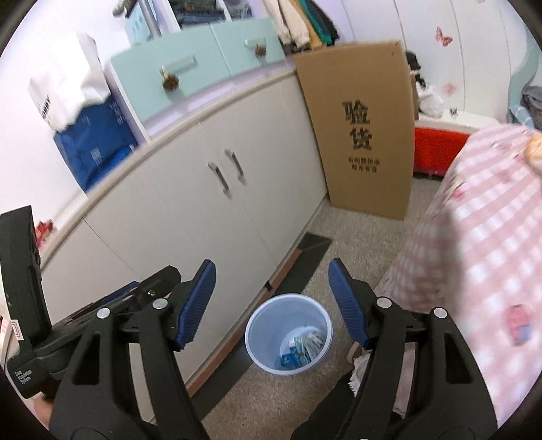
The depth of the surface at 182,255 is 0.527 meters.
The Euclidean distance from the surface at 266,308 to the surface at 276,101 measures 0.712 meters.
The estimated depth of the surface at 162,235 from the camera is 0.473 meters.
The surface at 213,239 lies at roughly 0.606 meters from the camera.
